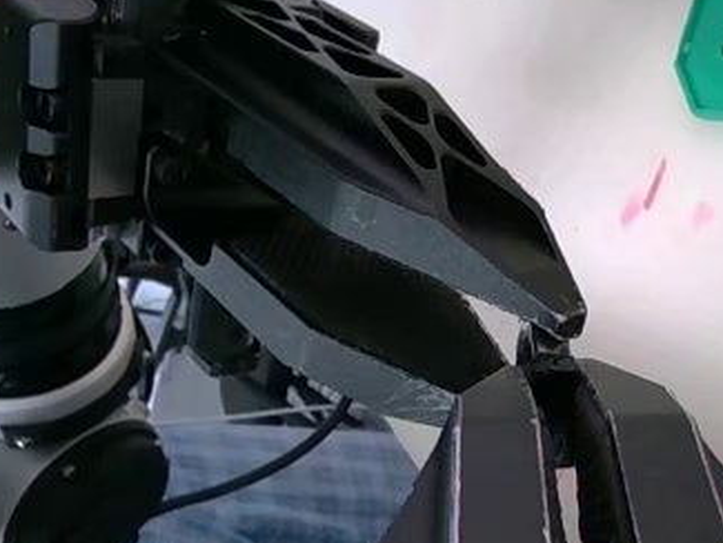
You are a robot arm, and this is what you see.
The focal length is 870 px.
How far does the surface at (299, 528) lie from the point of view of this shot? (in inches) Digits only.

33.8

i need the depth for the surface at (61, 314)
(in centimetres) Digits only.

27.0

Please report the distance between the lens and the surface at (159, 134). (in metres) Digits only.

0.135

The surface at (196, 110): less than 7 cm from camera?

No.

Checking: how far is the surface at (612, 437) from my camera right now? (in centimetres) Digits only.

7.1

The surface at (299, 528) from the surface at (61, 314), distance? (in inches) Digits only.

25.1

